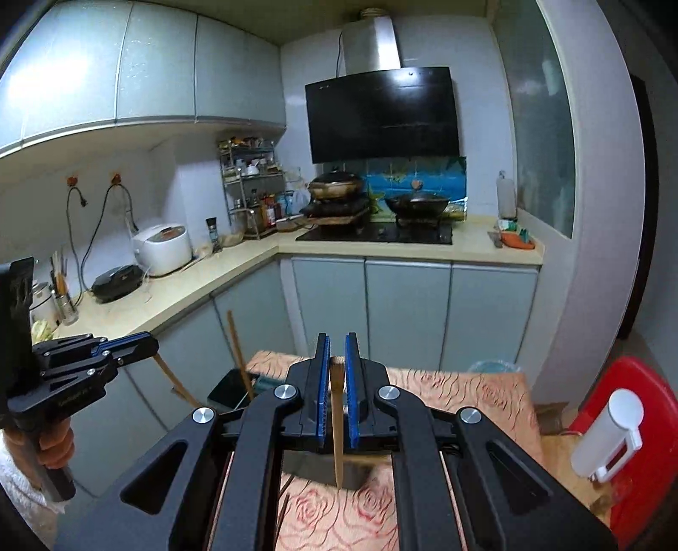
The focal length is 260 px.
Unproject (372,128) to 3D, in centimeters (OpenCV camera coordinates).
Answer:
(18.3, -79.2, 125.3)

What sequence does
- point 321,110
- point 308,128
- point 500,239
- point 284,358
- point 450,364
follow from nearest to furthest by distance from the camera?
point 284,358, point 500,239, point 450,364, point 321,110, point 308,128

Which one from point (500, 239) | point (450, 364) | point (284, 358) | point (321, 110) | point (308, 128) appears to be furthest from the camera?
point (308, 128)

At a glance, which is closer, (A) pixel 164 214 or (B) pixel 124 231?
(B) pixel 124 231

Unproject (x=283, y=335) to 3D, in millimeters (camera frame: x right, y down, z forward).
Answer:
(-295, 319, 1355)

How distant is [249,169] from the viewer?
1340 millimetres

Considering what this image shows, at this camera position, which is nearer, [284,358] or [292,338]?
[284,358]

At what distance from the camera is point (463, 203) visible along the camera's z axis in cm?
133.6

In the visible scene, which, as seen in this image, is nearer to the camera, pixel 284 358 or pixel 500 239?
pixel 284 358

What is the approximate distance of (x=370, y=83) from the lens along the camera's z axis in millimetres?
1137

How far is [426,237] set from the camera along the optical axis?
3.680 feet

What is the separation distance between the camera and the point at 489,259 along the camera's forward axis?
88.9cm

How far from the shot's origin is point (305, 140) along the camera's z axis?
1528 mm

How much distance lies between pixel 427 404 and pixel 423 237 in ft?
2.680

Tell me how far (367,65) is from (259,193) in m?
1.004

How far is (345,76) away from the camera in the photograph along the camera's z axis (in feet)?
4.031

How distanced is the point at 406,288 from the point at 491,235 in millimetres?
497

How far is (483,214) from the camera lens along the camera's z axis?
1.314m

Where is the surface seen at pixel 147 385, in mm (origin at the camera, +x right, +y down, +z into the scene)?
(-601, 346, 606)

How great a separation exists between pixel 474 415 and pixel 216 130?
1.513 m

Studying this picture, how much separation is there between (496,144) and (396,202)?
28.68 inches

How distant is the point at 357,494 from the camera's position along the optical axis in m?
0.287

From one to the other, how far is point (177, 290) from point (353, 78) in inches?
53.72
